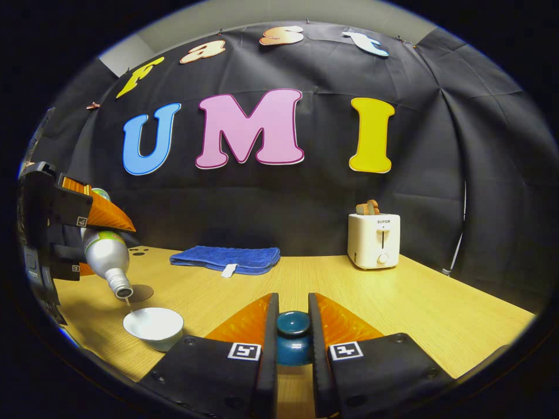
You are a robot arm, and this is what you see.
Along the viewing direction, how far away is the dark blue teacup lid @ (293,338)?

8.8 cm

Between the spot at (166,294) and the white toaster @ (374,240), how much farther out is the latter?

12.8 cm

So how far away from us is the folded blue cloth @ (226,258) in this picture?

58.9 cm

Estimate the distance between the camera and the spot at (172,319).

16.1 cm

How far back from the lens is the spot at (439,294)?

22.6 cm

